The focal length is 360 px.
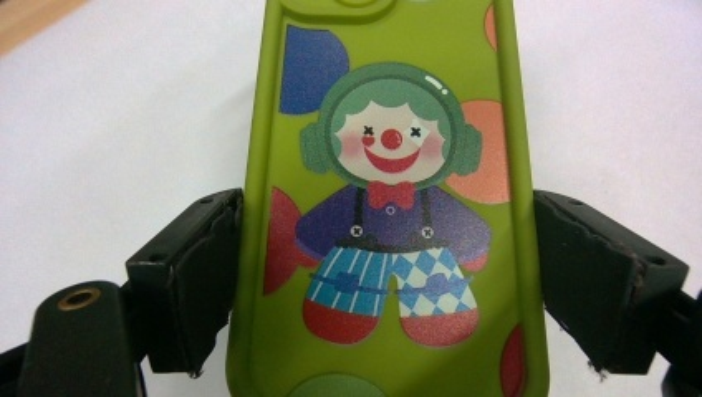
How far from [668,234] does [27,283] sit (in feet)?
0.908

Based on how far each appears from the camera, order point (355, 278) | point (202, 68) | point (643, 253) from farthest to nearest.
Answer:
1. point (202, 68)
2. point (355, 278)
3. point (643, 253)

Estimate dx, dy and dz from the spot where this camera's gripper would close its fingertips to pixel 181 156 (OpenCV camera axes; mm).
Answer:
(-96, -29, 69)

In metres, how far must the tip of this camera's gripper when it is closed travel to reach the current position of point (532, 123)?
0.099

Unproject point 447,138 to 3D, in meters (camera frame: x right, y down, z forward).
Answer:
(0.024, -0.015, 0.089)

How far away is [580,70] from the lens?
0.565ft

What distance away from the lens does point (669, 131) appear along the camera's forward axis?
0.155 m

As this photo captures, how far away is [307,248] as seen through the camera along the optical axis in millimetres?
83

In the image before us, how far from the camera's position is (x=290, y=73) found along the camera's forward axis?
0.308 ft

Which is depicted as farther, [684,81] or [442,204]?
[684,81]

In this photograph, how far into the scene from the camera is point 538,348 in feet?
0.251

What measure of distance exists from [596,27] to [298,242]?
0.194 meters

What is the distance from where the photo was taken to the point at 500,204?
0.277 ft

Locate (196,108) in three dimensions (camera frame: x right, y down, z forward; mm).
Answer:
(-83, -49, 193)

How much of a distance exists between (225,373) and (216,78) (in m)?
0.168

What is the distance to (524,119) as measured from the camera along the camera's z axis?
0.090 meters

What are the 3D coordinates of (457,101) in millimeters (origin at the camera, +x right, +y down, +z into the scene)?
(27, -25, 91)

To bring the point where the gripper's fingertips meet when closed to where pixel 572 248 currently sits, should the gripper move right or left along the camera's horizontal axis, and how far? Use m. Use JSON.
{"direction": "right", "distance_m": 0.036}

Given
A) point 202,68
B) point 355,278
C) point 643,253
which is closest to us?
point 643,253

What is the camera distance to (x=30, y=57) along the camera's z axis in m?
0.225

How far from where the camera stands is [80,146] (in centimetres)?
19.3

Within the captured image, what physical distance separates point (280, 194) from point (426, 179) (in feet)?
0.115

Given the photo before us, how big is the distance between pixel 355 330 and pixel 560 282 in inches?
1.79

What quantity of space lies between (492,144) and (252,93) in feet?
0.466

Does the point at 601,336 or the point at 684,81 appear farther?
the point at 684,81

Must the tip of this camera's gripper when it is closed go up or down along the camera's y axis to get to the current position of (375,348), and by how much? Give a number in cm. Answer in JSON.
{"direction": "down", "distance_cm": 2.5}
